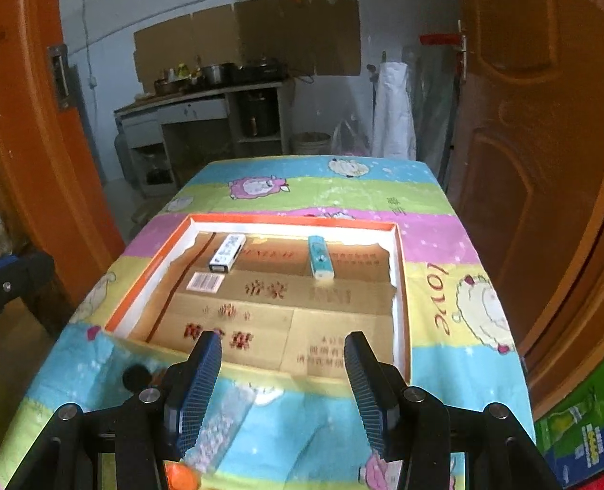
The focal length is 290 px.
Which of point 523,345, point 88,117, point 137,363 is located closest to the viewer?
point 137,363

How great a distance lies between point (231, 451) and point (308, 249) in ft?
0.86

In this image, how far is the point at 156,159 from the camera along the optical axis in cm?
195.5

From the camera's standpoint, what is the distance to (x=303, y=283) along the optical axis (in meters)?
0.33

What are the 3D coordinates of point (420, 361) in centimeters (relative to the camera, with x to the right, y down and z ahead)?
(11.3, 10.8, 24.6)

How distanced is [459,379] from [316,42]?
87.35 inches

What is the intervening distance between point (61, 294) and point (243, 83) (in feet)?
5.40

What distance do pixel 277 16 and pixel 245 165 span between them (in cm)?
177.9

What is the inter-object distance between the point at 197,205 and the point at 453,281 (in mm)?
441

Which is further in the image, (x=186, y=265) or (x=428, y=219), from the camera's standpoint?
(x=428, y=219)

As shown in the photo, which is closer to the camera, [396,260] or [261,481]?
[261,481]

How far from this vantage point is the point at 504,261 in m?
0.68

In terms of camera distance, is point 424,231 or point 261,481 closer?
point 261,481

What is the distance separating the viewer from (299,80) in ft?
6.30

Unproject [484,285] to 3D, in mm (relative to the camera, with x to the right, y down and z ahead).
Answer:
(233, 47, 320)

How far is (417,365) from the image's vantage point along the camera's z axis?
244mm

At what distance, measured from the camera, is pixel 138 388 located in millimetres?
222

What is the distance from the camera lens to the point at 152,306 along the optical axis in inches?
12.33

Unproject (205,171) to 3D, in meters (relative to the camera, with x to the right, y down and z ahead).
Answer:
(-0.230, -0.180, 0.670)

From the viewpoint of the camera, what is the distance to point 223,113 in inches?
65.04

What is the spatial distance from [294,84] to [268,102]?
392mm

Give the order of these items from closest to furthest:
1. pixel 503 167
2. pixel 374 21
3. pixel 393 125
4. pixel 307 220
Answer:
pixel 307 220, pixel 503 167, pixel 393 125, pixel 374 21

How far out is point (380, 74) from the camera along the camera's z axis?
1.31 meters
